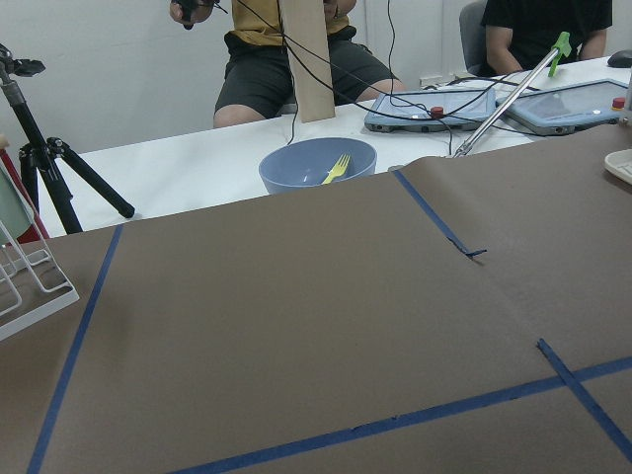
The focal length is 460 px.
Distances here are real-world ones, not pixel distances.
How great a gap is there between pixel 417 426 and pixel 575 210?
13.56 inches

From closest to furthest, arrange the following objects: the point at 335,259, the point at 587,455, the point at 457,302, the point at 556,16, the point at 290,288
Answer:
the point at 587,455 < the point at 457,302 < the point at 290,288 < the point at 335,259 < the point at 556,16

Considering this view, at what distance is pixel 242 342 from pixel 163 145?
91.1cm

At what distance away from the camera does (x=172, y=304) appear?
477 millimetres

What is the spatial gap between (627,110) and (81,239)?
2.655ft

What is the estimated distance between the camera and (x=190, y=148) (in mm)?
1157

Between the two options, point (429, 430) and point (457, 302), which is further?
point (457, 302)

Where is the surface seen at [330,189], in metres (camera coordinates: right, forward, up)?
(0.020, 0.650, 0.072)

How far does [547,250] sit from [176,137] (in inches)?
40.27

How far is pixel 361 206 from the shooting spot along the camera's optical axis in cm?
59.6

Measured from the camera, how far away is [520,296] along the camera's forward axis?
421 mm

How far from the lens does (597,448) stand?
0.296m

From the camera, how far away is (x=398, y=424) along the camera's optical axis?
33.0 centimetres

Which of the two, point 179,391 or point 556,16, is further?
point 556,16

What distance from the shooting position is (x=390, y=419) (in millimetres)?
333

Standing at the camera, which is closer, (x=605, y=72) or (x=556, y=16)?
(x=605, y=72)

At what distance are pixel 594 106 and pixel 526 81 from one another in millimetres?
161

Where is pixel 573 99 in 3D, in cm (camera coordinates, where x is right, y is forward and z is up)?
(57.8, 103.2, 31.7)

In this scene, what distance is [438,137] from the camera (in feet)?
3.305

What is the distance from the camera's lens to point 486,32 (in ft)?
5.761

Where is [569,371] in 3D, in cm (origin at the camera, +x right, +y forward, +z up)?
(19.1, 34.7, -10.0)

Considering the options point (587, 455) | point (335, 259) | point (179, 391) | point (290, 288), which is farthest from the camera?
point (335, 259)

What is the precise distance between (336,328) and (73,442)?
22.8cm
